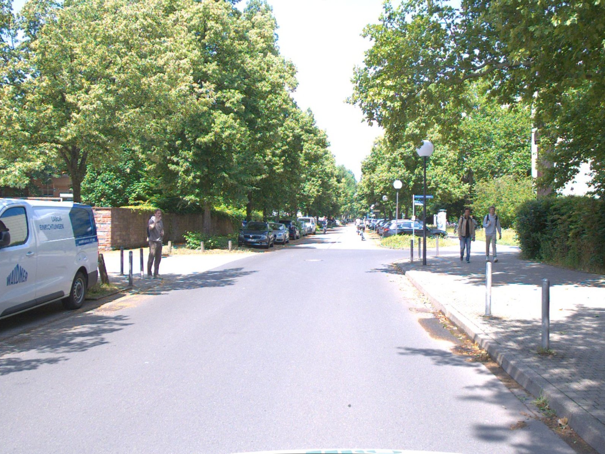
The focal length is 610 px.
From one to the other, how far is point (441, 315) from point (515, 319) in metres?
1.56

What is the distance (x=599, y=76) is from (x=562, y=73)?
1.35 meters

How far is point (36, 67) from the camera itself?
40.5 feet

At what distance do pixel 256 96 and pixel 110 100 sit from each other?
69.0 ft

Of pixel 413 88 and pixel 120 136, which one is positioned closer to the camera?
pixel 120 136

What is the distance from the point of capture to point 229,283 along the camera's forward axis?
15.3 metres

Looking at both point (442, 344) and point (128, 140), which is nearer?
point (442, 344)

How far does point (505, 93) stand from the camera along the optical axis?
56.7 ft

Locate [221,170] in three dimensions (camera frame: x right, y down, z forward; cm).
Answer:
(-396, -266, 3003)

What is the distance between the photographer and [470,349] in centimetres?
756

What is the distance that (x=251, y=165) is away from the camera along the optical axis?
37707mm

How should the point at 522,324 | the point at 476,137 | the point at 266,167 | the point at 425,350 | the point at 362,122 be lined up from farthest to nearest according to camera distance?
the point at 476,137 → the point at 266,167 → the point at 362,122 → the point at 522,324 → the point at 425,350

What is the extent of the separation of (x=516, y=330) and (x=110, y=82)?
9.07 metres

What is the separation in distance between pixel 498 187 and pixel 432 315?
50.1 m

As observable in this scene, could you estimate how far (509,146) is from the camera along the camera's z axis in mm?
69662

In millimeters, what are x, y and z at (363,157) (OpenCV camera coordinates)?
(5147, -5583, 51068)

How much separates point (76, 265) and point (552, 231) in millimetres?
15355

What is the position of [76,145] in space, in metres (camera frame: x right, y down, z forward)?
(-4.86, -1.68, 13.28)

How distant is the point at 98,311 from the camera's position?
11.2 meters

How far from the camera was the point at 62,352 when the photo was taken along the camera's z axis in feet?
25.1

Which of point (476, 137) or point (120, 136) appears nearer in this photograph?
point (120, 136)

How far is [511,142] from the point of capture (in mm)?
69582

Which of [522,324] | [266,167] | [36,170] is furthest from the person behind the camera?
[266,167]
